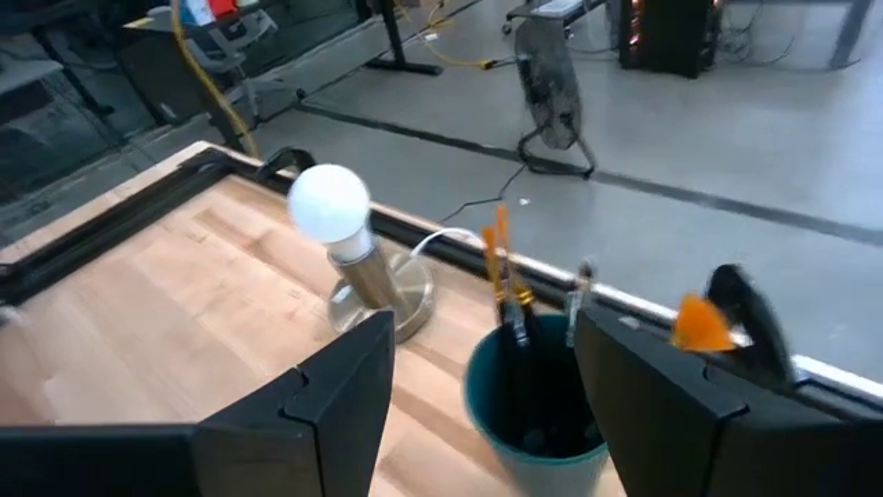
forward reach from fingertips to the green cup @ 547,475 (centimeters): 6.1
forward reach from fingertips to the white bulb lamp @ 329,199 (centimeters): 20.9
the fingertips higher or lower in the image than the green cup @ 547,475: higher
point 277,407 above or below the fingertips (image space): below
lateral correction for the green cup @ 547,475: right
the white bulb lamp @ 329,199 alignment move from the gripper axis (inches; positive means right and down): [-3.8, 0.9]
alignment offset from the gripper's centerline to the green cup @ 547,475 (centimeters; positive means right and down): [3.4, 11.6]
